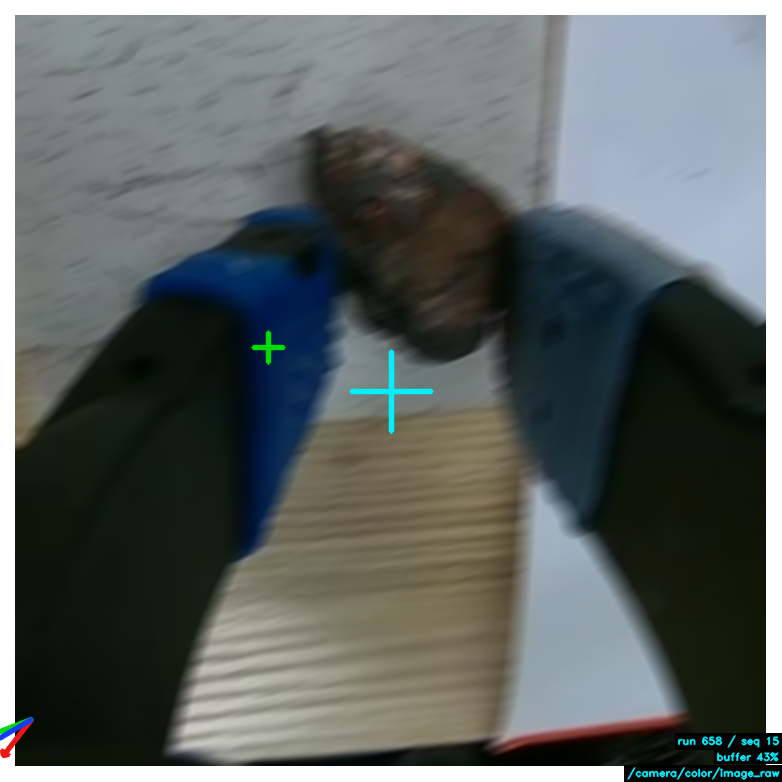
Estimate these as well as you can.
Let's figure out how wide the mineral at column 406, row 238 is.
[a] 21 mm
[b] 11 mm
[a]
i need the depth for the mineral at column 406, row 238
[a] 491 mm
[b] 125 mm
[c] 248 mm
[b]
